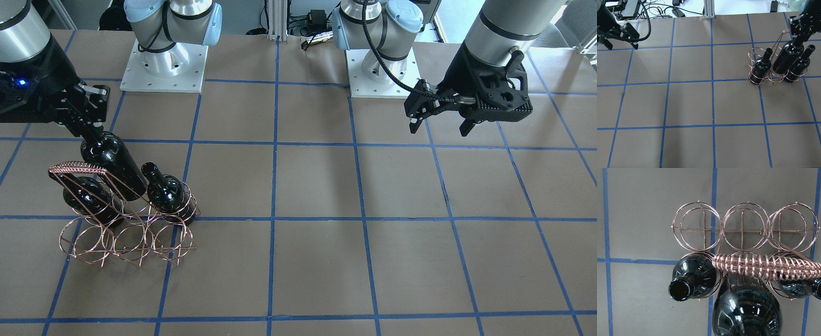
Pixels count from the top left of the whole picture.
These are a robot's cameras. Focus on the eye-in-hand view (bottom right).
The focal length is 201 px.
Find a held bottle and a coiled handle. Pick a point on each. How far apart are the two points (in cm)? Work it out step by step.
Held bottle: at (746, 315), depth ≈ 17.4 cm
Coiled handle: at (769, 265), depth ≈ 15.5 cm
Gap in the image plane ≈ 4.6 cm
Depth gap = 17.4 - 15.5 = 1.9 cm
Distance = √(gap in the image plane² + depth gap²) = √(4.6² + 1.9²) = 5.0 cm
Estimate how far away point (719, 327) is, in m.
0.188
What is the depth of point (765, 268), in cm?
15.5
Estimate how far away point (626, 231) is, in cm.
46.1
